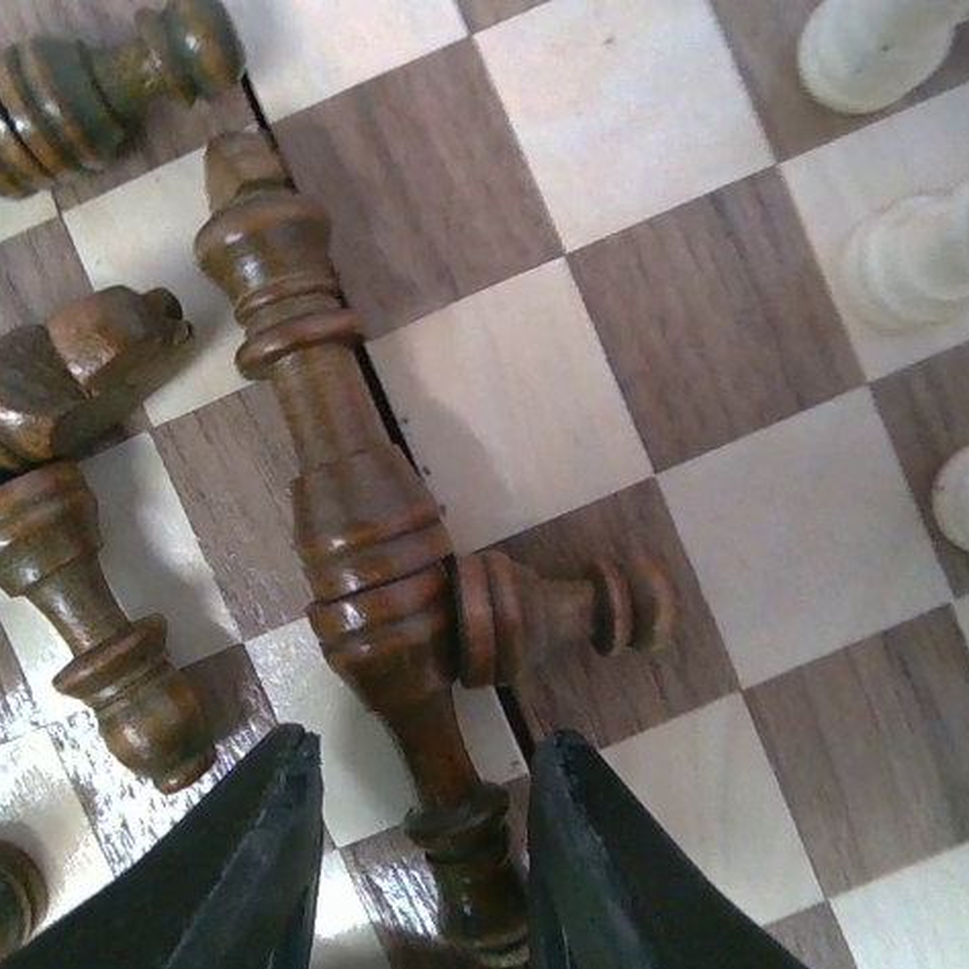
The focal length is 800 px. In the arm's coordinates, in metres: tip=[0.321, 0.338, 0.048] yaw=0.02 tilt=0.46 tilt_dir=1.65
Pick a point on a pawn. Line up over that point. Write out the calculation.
Pawn: at (557, 608)
Going straight down, the gripper lands at: (434, 759)
Error right in the picture ≈ 0.014 m
Error up in the picture ≈ 0.019 m
Picture right, in the arm's axes = (cos(yaw), sin(yaw)) = (cos(0.02), sin(0.02)) = (1.000, 0.020)
Picture up, in the arm's axes = (-sin(yaw), cos(yaw)) = (-0.020, 1.000)
Move = error right × picture right + error up × picture up = 0.014 × (1.000, 0.020) + 0.019 × (-0.020, 1.000) = (0.014, 0.019) m
New position = tip + move = (0.321, 0.338) + (0.014, 0.019) = (0.335, 0.357) m
Distance to move = √(0.014² + 0.019²) = 0.024 m
Already lined up (within 0.02 m)? 0.024 ≥ 0.02, so no
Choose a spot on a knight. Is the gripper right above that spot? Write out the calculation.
Knight: at (58, 381)
Going straight down, the gripper lands at: (434, 759)
Error right in the picture ≈ -0.043 m
Error up in the picture ≈ 0.046 m
Picture right, in the arm's axes = (cos(yaw), sin(yaw)) = (cos(0.02), sin(0.02)) = (1.000, 0.020)
Picture up, in the arm's axes = (-sin(yaw), cos(yaw)) = (-0.020, 1.000)
Move = error right × picture right + error up × picture up = -0.043 × (1.000, 0.020) + 0.046 × (-0.020, 1.000) = (-0.044, 0.045) m
New position = tip + move = (0.321, 0.338) + (-0.044, 0.045) = (0.277, 0.383) m
Distance to move = √((-0.044)² + 0.045²) = 0.063 m
Lined up (within 0.02 m)? 0.063 ≥ 0.02, so no
